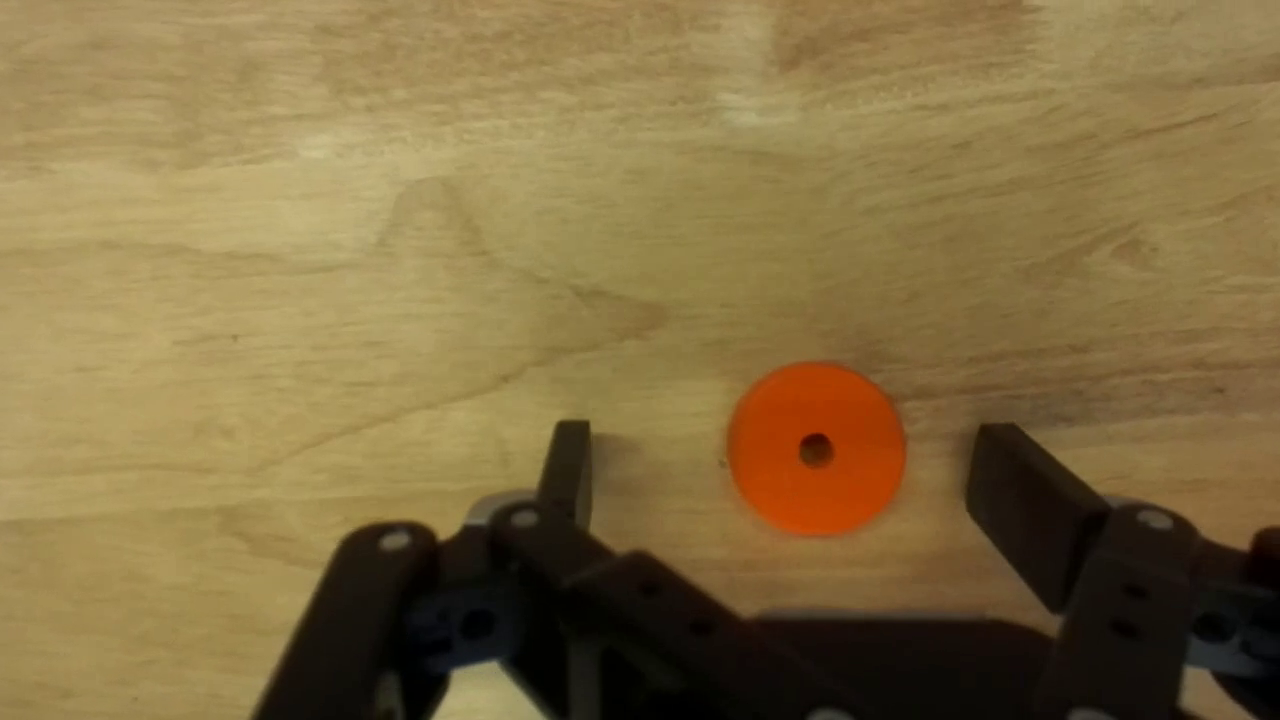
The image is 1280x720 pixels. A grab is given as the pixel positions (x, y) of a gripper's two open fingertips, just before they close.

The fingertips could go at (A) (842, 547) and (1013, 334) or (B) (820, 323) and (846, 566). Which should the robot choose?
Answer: B

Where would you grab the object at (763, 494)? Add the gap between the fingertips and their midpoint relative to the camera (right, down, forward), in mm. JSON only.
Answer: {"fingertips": [[727, 551], [895, 338]], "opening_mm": 59, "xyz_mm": [37, 18, 161]}

